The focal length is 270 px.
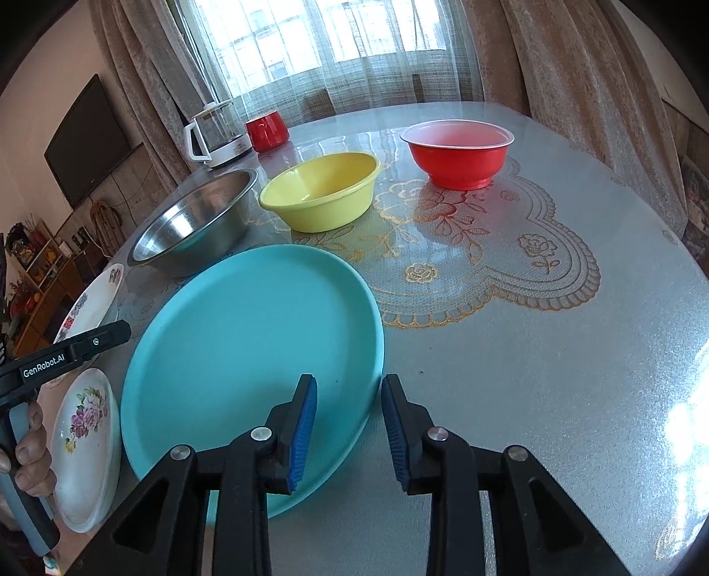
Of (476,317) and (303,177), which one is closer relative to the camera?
(476,317)

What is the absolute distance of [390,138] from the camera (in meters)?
0.382

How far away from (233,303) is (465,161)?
22.6 cm

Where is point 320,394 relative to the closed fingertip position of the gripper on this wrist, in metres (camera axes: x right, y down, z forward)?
(-0.016, 0.006, 0.004)

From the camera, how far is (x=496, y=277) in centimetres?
15.6

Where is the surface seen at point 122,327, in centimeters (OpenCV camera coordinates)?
(-18.1, 1.4, 16.3)

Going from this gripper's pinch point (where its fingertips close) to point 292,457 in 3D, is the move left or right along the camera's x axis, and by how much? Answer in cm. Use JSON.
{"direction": "left", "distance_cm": 1.7}

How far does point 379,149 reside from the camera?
13.94 inches

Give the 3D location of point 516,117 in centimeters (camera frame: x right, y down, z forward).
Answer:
(37.4, -42.8, 40.5)

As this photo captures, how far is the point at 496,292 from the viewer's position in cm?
15.0

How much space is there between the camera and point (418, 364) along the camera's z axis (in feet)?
0.443

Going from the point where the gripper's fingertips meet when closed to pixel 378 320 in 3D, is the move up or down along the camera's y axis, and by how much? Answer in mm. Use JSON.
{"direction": "up", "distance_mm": 31}

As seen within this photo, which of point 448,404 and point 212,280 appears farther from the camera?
point 212,280

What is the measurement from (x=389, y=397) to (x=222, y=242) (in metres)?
0.217

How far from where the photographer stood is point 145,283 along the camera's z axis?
0.282 m

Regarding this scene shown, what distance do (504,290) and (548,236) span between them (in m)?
0.080

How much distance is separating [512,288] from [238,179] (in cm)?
30.1

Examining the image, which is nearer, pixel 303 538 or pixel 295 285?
pixel 303 538

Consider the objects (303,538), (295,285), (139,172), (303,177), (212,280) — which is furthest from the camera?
(139,172)

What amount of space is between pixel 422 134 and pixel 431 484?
306 mm

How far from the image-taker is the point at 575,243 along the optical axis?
156mm

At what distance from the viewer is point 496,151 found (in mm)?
180

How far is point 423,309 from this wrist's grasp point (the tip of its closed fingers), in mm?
62

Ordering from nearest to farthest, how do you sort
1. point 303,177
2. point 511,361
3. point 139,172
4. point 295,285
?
point 511,361 < point 295,285 < point 303,177 < point 139,172

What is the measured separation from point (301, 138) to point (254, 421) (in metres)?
0.609

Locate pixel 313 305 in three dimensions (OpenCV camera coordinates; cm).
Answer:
(-2.3, -0.3, 17.3)

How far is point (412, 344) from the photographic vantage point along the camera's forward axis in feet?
0.469
